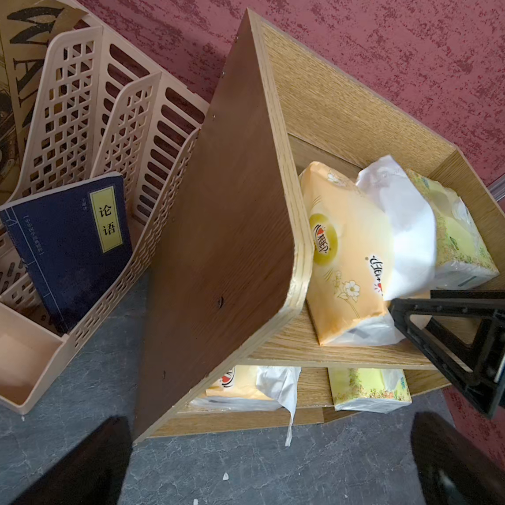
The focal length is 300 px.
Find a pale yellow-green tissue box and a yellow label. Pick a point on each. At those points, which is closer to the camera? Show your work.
Pale yellow-green tissue box: pixel (364, 390), depth ≈ 33.9 cm
Yellow label: pixel (103, 200), depth ≈ 38.2 cm
Comparison: 33.9 < 38.2
Closer to the camera: pale yellow-green tissue box
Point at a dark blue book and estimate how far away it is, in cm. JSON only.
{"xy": [67, 226], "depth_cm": 35.9}
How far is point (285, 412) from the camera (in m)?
0.496
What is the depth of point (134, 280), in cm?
48.9
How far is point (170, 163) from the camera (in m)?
0.457
